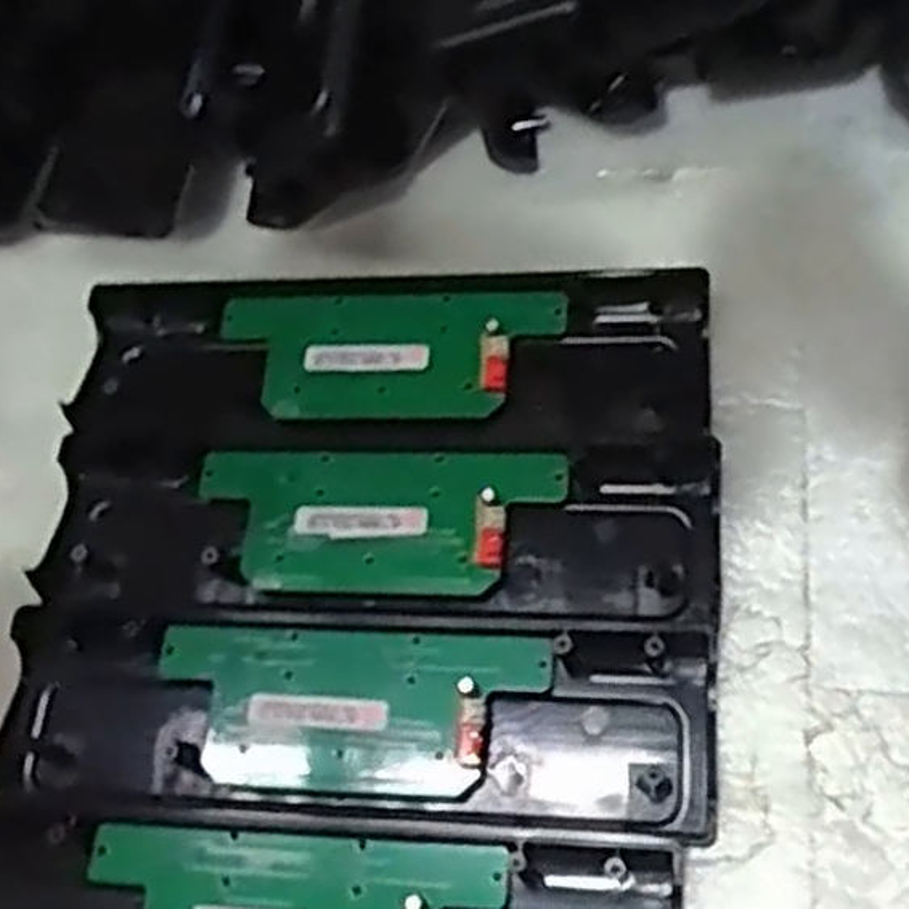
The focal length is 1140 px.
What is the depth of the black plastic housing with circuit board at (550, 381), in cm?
43.7
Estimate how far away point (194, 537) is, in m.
0.403
